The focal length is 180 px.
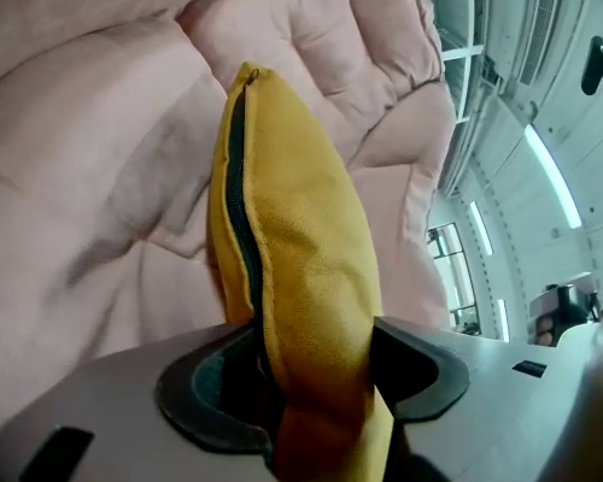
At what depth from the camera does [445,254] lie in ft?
16.014

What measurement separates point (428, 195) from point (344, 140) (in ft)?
0.765

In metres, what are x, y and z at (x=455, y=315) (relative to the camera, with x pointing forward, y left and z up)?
(4.504, -4.819, -2.435)

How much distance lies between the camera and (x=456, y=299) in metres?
4.525

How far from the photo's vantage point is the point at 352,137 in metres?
0.341

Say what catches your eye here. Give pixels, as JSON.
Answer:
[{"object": "dark zip", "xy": [239, 200]}]

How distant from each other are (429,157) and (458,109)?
239.4 centimetres

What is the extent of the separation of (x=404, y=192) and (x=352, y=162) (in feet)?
0.429

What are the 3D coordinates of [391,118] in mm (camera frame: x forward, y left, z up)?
(346, -208, 286)

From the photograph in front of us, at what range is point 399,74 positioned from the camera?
278 millimetres

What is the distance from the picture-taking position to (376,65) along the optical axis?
0.262m

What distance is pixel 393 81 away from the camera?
0.292m

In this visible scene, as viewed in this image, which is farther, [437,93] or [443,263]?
[443,263]

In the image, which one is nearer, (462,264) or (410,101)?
(410,101)

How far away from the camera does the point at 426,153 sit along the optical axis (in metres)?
0.358

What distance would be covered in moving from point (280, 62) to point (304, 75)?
57 mm

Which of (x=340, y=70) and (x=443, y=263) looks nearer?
(x=340, y=70)

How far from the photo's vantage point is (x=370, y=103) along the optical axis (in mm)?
310
